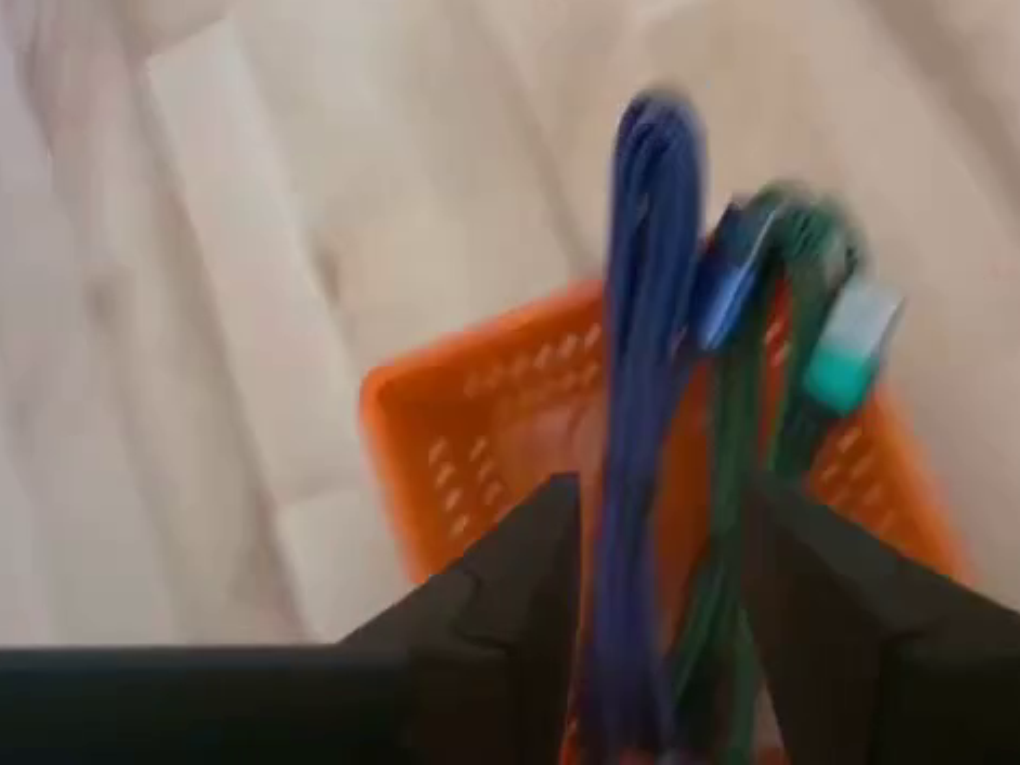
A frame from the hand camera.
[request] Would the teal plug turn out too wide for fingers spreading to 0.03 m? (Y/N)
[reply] N
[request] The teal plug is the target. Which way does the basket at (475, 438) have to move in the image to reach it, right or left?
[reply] right
